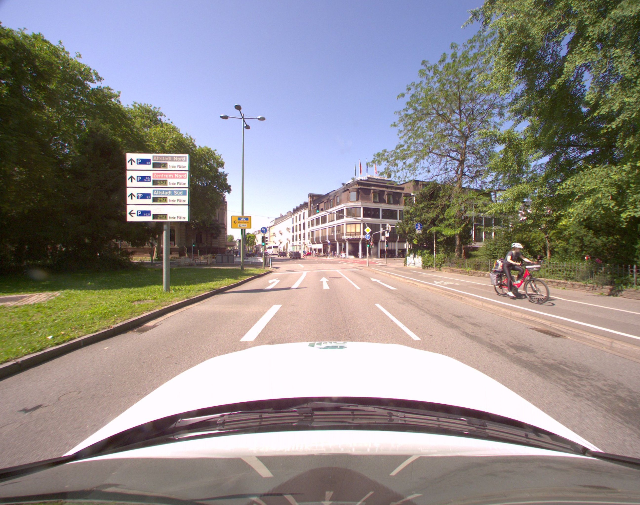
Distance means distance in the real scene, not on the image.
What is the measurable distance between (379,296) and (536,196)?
9.41 metres

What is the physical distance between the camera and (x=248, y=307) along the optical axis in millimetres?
6864

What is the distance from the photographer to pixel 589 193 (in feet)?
21.4

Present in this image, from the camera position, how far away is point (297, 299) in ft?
25.3

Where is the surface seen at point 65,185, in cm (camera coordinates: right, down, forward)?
(-1279, -321, 1181)

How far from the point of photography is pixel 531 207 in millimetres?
11036

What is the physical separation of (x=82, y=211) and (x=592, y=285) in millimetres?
22804

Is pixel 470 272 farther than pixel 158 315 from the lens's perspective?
Yes

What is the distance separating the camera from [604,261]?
27.1ft

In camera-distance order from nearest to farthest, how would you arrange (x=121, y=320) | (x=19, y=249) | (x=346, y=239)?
1. (x=121, y=320)
2. (x=19, y=249)
3. (x=346, y=239)

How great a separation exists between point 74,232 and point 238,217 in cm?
906

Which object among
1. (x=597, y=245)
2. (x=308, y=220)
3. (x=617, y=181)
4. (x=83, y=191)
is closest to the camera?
(x=617, y=181)

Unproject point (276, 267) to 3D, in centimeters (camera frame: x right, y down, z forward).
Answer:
(-515, 177, 2590)

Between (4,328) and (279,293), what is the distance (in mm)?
6296

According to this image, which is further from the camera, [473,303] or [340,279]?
[340,279]

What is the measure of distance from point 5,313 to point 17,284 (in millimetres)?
6883

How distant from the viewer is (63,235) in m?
11.4

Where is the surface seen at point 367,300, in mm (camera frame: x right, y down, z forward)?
(1364, 1557, 7595)

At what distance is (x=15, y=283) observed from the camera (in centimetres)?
959

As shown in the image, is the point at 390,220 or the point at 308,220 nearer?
the point at 390,220

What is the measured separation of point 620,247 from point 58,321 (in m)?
15.4

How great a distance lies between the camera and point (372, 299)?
25.4ft

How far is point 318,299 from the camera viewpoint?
7685mm
